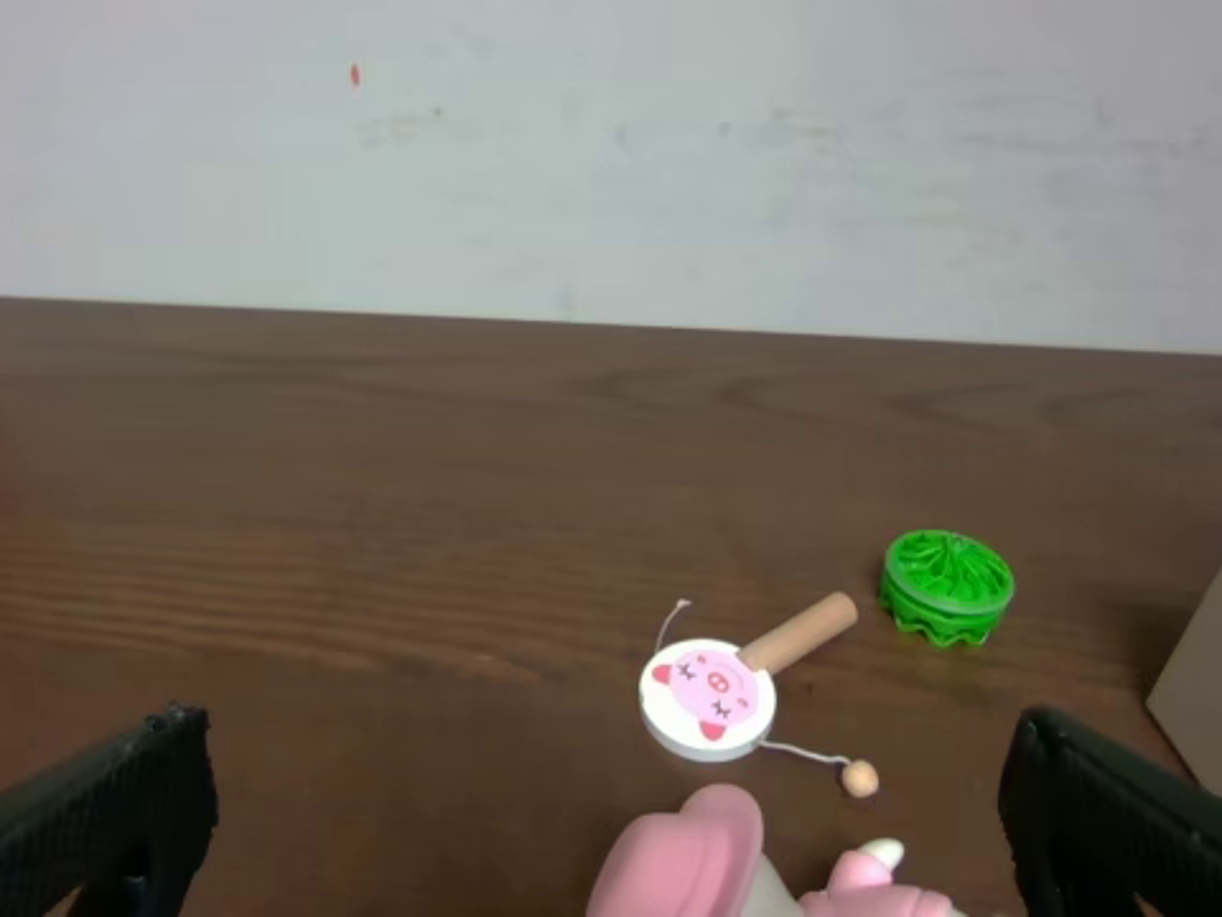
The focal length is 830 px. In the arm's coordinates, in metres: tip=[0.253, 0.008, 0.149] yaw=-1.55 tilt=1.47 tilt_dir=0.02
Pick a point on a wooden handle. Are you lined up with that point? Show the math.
Wooden handle: at (826, 620)
Going straight down, the gripper lands: below the picture
Error right in the picture ≈ 0.097 m
Error up in the picture ≈ 0.188 m
Picture right, in the arm's axes = (cos(yaw), sin(yaw)) = (cos(-1.55), sin(-1.55)) = (0.021, -1.000)
Picture up, in the arm's axes = (-sin(yaw), cos(yaw)) = (1.000, 0.021)
Move = error right × picture right + error up × picture up = 0.097 × (0.021, -1.000) + 0.188 × (1.000, 0.021) = (0.190, -0.093) m
Goal = tip + move = (0.253, 0.008) + (0.190, -0.093) = (0.443, -0.085) m
Length of the move = √(0.190² + (-0.093)²) = 0.212 m
Lined up (within 0.02 m)? 0.212 ≥ 0.02, so no
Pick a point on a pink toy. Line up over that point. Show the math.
Pink toy: at (683, 869)
Going straight down, the gripper lands: below the picture
Error right in the picture ≈ 0.025 m
Error up in the picture ≈ 0.055 m
Picture right, in the arm's axes = (cos(yaw), sin(yaw)) = (cos(-1.55), sin(-1.55)) = (0.021, -1.000)
Picture up, in the arm's axes = (-sin(yaw), cos(yaw)) = (1.000, 0.021)
Move = error right × picture right + error up × picture up = 0.025 × (0.021, -1.000) + 0.055 × (1.000, 0.021) = (0.056, -0.024) m
Goal = tip + move = (0.253, 0.008) + (0.056, -0.024) = (0.309, -0.016) m
Length of the move = √(0.056² + (-0.024)²) = 0.061 m
Lined up already (within 0.02 m)? 0.061 ≥ 0.02, so no
